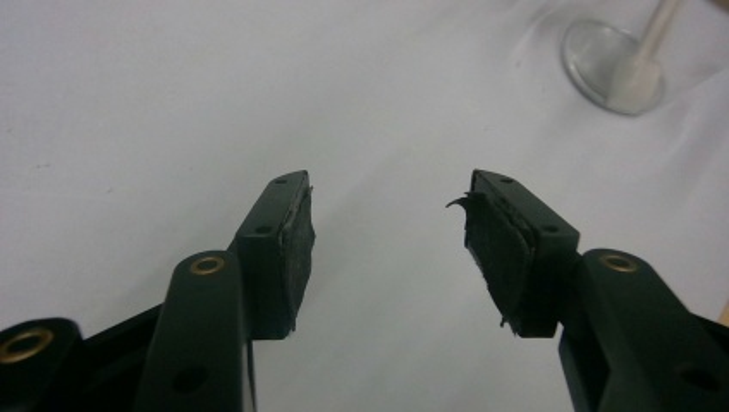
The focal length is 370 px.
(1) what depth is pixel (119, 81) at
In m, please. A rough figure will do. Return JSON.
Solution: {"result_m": 0.19}
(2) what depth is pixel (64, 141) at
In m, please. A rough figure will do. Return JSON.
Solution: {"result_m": 0.18}
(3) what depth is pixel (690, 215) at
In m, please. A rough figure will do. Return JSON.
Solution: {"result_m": 0.22}
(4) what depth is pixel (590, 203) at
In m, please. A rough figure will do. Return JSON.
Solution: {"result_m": 0.21}
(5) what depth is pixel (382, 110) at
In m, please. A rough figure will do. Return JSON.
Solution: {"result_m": 0.21}
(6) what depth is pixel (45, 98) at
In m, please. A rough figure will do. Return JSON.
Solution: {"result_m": 0.18}
